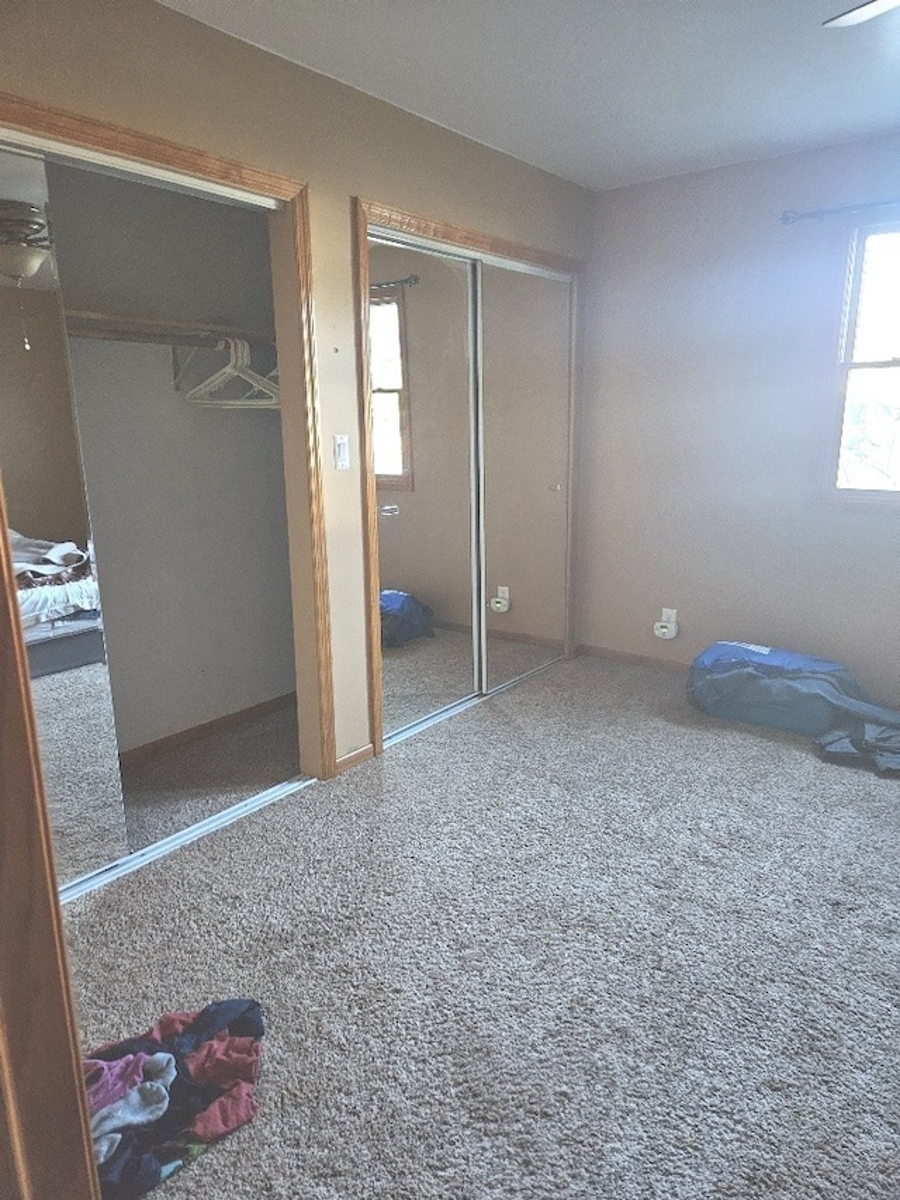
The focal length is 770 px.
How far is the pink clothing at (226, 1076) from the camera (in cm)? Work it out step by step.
Edge pixels: (223, 1033), (210, 1144)
True span: about 24.1 cm
Apparent span = sqrt((223 - 210)^2 + (1144 - 1033)^2) = 112 px
Distance = focal length * true span / apparent span = 770 * 24.1 / 112 = 165.7 cm
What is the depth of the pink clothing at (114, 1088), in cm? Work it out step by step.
Edge pixels: (89, 1058), (89, 1118)
True span: about 12.8 cm
Apparent span = 1118 - 1058 = 60 px
Distance = focal length * true span / apparent span = 770 * 12.8 / 60 = 164.3 cm
